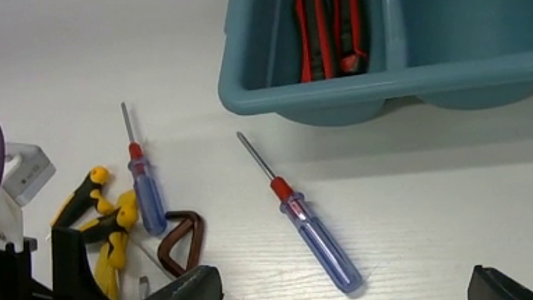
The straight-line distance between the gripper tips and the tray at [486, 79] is 10.3 inches.
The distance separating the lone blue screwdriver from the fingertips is 11.4 inches.
